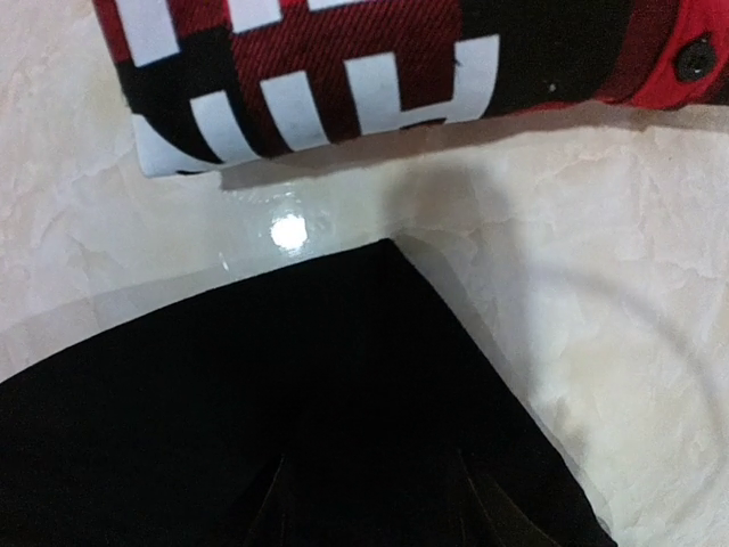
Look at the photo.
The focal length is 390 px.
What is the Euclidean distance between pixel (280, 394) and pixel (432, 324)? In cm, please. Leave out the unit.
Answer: 5
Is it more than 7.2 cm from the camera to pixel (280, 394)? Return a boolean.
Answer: true
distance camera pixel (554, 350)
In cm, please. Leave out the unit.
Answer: 11
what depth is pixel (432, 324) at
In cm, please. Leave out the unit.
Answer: 11
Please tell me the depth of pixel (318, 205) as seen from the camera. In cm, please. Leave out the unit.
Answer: 11
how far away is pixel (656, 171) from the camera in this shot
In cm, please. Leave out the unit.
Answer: 11
